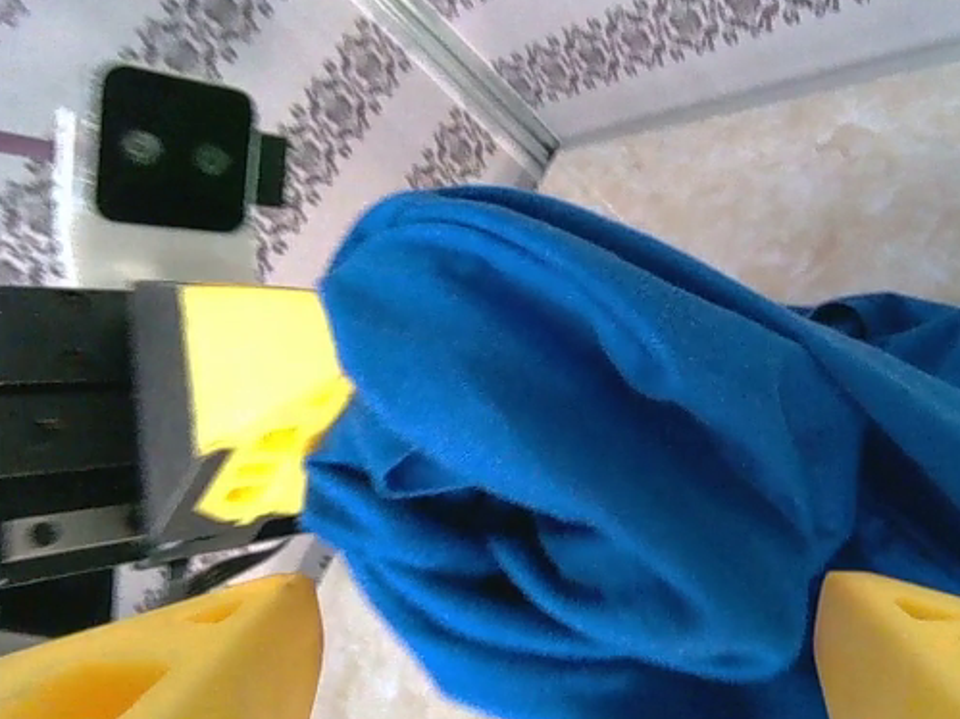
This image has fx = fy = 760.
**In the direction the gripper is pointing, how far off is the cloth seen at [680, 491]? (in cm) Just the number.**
3.4

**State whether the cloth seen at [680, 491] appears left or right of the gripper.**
right

